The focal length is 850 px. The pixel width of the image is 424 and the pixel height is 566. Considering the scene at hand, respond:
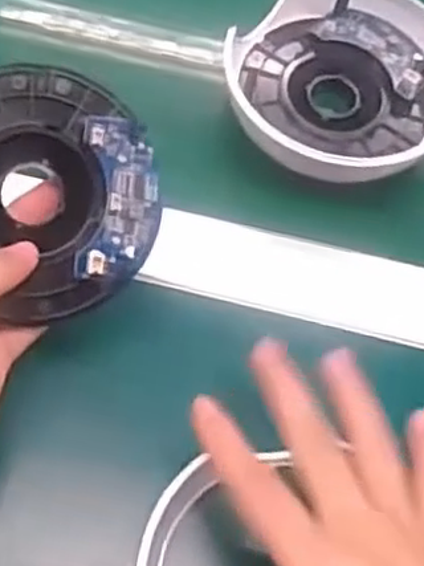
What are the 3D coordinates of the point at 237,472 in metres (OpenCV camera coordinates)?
(0.009, 0.066, 0.304)

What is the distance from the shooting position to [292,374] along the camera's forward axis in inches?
13.16

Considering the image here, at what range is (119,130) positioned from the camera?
0.34 metres

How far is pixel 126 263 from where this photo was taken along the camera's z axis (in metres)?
0.34

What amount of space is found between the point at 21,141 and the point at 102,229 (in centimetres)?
4.9

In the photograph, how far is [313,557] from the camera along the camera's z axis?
28.5 cm

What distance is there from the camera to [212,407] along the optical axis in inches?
12.52

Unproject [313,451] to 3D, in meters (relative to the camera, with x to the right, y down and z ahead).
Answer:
(0.036, 0.061, 0.315)

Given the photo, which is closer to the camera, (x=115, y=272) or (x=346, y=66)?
(x=115, y=272)

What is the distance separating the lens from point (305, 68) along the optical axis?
1.471 feet

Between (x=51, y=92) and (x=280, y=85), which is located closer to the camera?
(x=51, y=92)

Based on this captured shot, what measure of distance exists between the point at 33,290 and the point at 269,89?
17.6cm

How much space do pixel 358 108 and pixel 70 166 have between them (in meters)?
0.17

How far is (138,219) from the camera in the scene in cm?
34.3

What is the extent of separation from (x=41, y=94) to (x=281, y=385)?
5.90 inches

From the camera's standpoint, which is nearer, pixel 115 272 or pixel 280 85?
pixel 115 272

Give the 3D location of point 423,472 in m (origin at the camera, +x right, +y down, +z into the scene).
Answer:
(0.080, 0.072, 0.335)

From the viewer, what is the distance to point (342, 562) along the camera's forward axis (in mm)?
284

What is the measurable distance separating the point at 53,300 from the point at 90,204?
4.3cm

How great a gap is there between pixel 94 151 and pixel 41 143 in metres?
0.02

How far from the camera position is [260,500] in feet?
0.98
